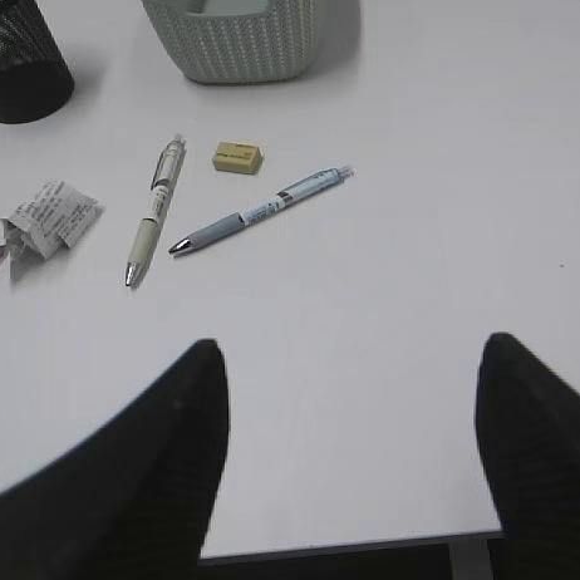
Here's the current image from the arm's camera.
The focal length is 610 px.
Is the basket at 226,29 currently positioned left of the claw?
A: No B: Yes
B: Yes
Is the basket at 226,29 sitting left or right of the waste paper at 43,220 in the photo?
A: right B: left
A: right
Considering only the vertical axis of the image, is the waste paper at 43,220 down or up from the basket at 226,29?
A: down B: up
A: down
